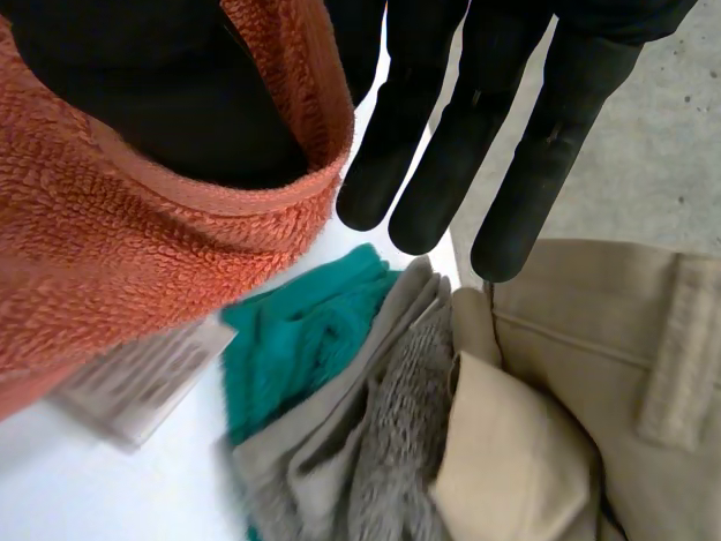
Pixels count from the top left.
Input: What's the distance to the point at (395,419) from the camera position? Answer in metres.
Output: 0.179
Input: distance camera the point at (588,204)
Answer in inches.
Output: 19.9
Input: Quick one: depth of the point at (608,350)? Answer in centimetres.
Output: 14.7
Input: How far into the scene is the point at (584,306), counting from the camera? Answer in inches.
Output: 6.2
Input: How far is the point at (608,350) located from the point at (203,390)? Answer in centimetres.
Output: 15.9
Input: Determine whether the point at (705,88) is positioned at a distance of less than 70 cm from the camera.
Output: Yep.
